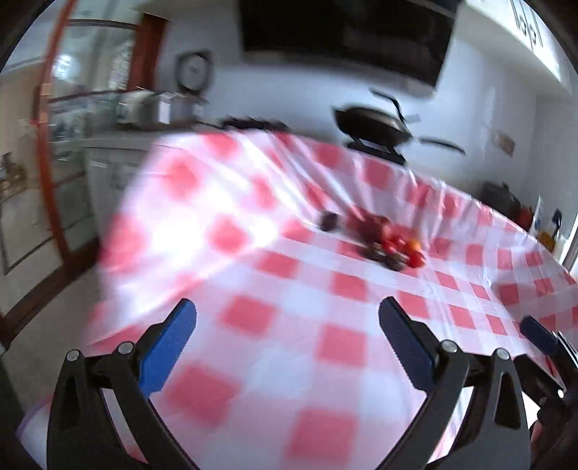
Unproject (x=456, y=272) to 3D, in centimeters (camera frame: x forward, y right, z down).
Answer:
(42.0, 40.3, 8.1)

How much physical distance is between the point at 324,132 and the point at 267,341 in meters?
0.971

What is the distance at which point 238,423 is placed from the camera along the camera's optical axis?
0.446 feet

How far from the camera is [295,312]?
0.264 metres

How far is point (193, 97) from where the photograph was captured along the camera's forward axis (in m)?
0.810

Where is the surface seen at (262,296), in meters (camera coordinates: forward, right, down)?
(0.278, -0.034, 0.075)

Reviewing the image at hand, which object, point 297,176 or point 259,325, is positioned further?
point 297,176

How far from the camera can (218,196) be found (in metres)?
0.294

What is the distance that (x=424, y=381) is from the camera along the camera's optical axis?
56 millimetres

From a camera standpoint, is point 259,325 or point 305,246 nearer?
point 259,325

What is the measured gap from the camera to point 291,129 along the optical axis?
0.980m

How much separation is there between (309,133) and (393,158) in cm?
46.8

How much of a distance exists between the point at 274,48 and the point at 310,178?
0.766 m

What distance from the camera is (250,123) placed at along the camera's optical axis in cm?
71.2

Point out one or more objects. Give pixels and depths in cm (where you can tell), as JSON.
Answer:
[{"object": "black wok", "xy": [372, 124], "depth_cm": 58.1}, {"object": "red-and-white checked tablecloth", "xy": [274, 274], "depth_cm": 32.1}, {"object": "dark hood", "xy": [343, 32]}]

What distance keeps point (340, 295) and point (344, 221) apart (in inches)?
8.68

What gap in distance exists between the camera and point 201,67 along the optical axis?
0.818 metres
